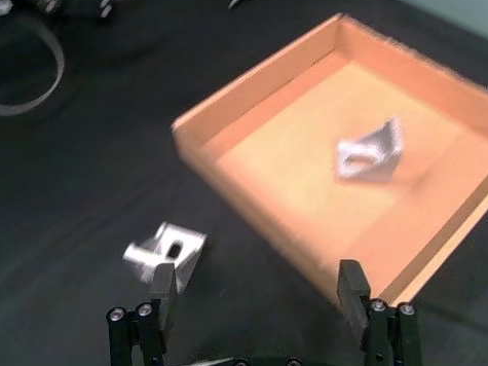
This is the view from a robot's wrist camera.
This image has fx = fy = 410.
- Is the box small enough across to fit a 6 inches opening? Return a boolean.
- False
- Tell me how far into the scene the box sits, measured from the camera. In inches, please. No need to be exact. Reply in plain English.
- It's 14 inches away.
